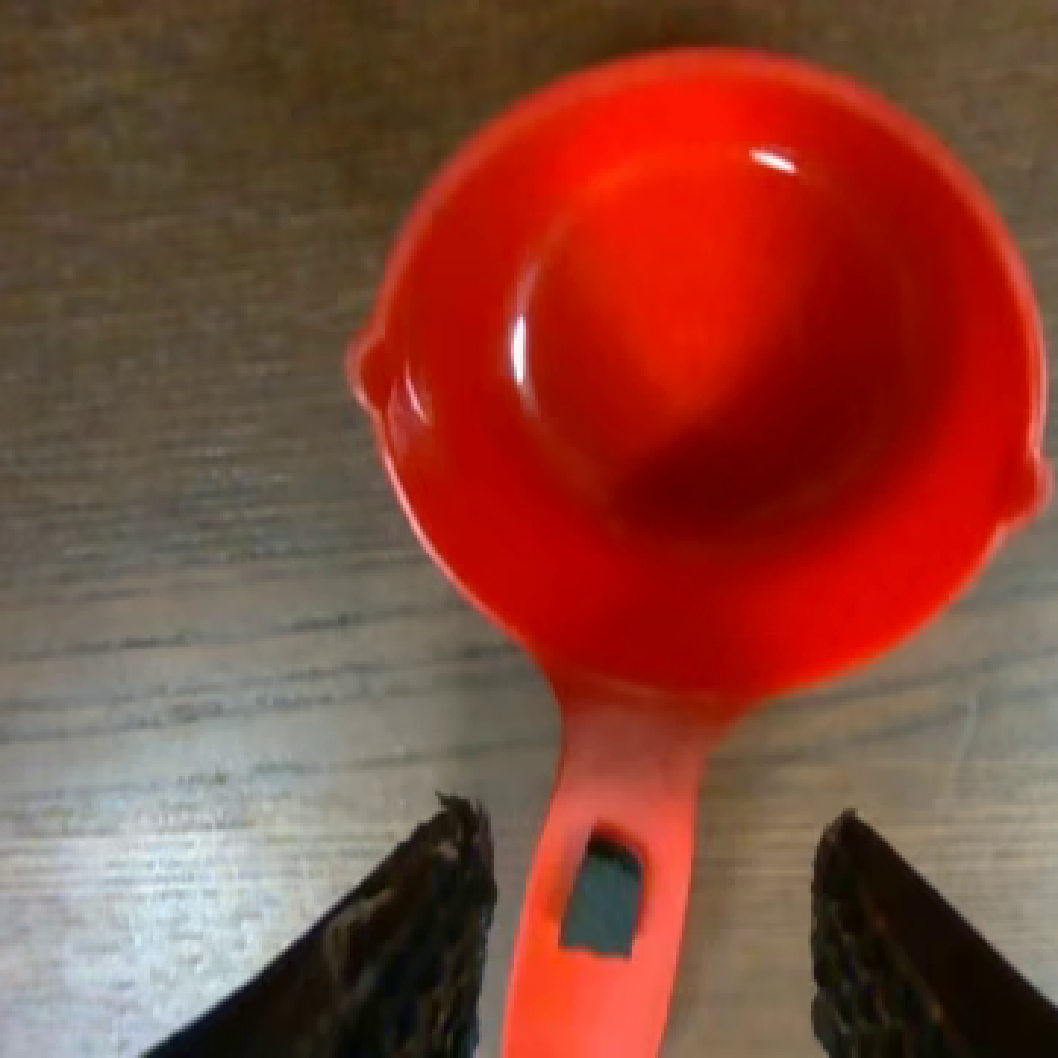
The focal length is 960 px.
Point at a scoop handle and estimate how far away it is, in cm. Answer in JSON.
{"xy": [592, 1000], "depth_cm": 12.1}
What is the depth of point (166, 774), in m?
0.13
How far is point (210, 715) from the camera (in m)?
0.13
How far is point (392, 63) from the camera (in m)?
0.10
